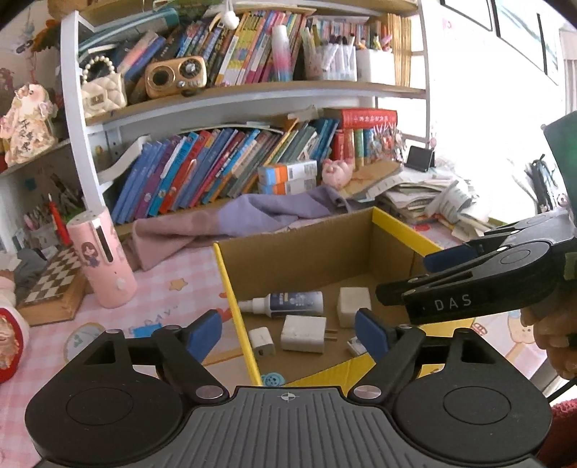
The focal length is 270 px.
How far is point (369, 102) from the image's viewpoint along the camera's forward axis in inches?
34.90

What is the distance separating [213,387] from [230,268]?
28.7 centimetres

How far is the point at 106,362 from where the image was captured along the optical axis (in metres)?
0.074

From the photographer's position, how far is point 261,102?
750mm

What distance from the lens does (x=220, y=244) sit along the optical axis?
324 mm

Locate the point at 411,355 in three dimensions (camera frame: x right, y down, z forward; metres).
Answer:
(0.038, 0.034, 0.074)

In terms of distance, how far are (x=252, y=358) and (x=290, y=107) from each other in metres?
0.805

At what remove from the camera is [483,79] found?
3.215ft

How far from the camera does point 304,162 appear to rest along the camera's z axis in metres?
0.656

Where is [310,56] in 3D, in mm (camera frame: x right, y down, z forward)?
(52, -471, 535)

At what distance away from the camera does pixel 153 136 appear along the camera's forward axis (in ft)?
2.284

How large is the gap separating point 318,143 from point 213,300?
513 mm

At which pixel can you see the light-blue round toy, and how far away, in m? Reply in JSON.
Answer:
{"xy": [272, 380], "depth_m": 0.274}

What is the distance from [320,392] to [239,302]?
0.315 metres

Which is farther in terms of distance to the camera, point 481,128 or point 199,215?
point 481,128

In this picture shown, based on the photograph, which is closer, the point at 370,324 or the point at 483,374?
the point at 483,374

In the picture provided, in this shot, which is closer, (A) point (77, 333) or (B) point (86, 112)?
(A) point (77, 333)

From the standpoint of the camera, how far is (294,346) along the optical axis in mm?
305
